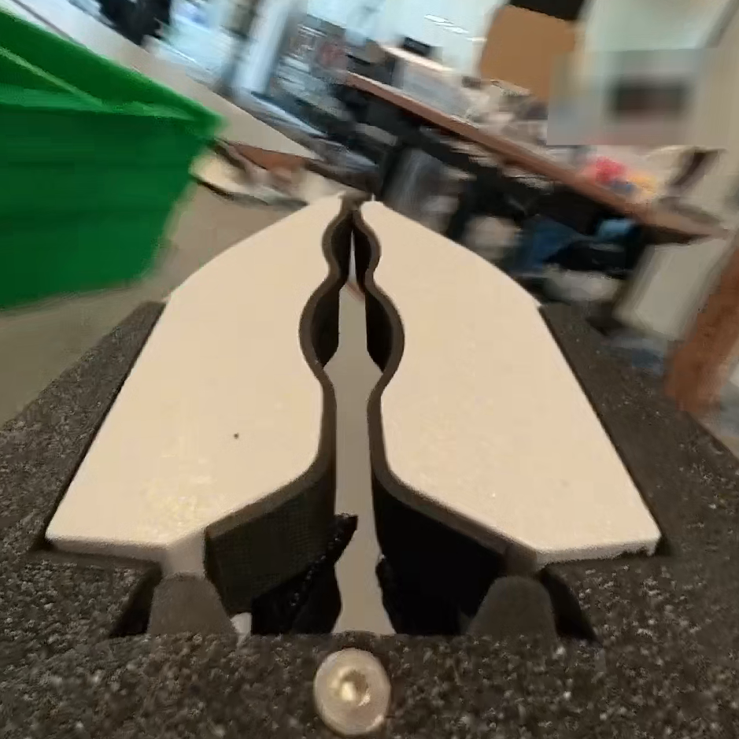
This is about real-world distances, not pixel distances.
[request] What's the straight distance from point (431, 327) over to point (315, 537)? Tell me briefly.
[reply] The 3D distance between point (431, 327) and point (315, 537) comes to 0.032 m.
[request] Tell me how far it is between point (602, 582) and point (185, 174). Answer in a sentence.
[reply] The segment joining point (602, 582) and point (185, 174) has a length of 0.299 m.
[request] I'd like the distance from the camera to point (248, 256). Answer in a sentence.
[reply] From where the picture was taken, point (248, 256) is about 0.103 m away.
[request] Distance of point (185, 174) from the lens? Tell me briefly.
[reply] In camera coordinates, point (185, 174) has a depth of 0.311 m.
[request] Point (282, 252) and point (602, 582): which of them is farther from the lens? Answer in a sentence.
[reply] Checking point (282, 252) against point (602, 582), the farther from the camera turns out to be point (282, 252).
